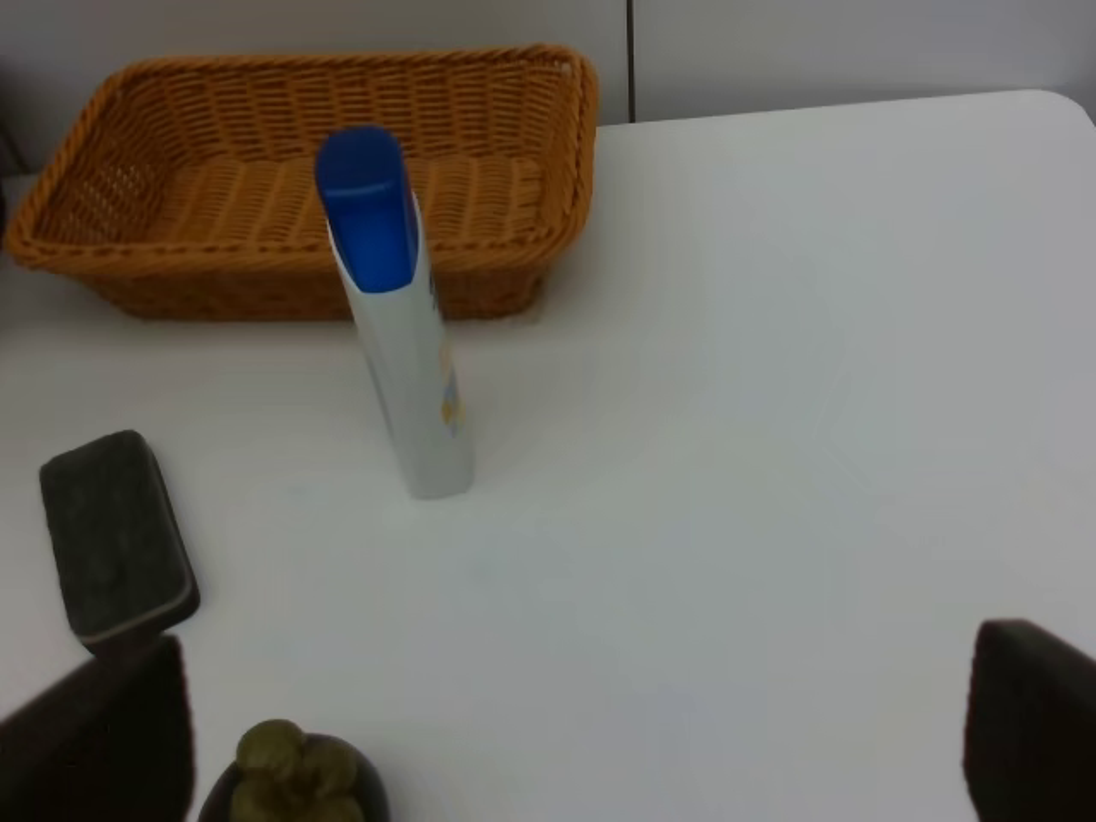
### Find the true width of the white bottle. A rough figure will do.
3 cm

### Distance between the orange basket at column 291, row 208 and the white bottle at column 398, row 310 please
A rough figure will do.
27 cm

